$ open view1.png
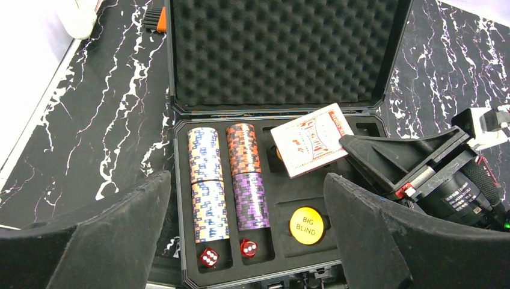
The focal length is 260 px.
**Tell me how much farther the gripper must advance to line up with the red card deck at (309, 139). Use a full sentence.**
The axial distance from the jaws to the red card deck at (309, 139) is 5.1 in.

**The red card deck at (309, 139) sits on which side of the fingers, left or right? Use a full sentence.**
With the gripper as reference, the red card deck at (309, 139) sits to the right.

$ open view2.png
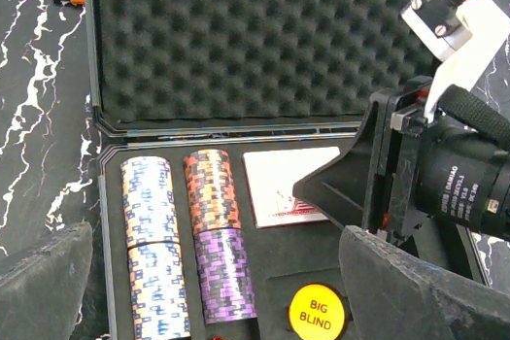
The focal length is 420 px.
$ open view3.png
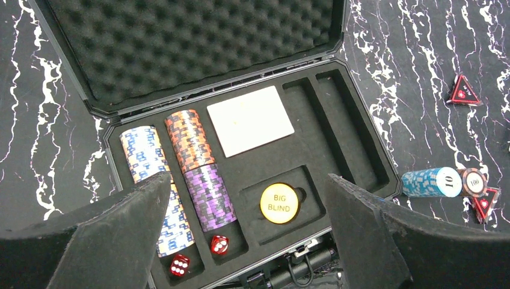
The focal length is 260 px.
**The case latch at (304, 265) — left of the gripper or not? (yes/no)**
no

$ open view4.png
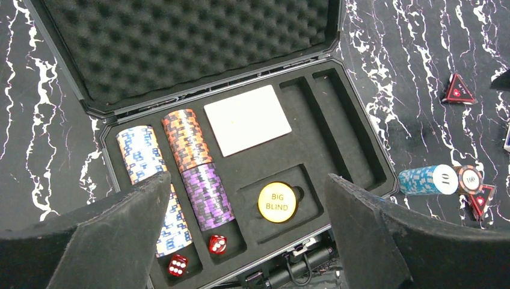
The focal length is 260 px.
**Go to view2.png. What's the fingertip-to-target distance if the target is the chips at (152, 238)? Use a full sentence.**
Measured at the fingertips, my distance to the chips at (152, 238) is 6.5 in.

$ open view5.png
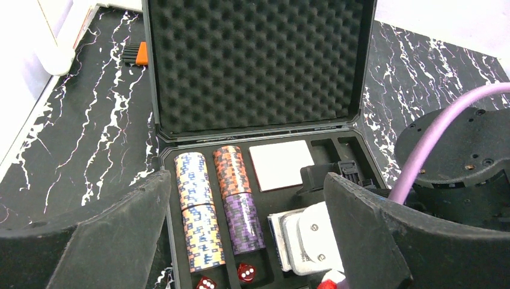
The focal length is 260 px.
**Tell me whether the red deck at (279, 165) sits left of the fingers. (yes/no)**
no

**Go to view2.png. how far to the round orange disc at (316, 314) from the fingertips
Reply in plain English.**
Distance from the fingertips to the round orange disc at (316, 314): 9.1 in.

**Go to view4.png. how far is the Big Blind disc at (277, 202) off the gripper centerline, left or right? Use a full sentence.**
The lateral move that lines the hand up with the Big Blind disc at (277, 202) is 1.4 in to the right.

